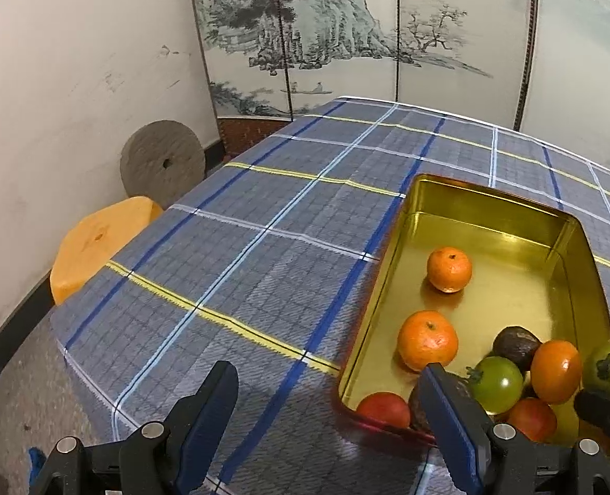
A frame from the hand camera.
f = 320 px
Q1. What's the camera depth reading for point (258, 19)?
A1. around 113.1 cm

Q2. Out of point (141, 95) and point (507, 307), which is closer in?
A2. point (507, 307)

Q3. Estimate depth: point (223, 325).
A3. around 23.7 cm

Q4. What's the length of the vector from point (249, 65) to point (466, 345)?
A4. around 151.1 cm

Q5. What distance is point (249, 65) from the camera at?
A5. around 132.0 cm

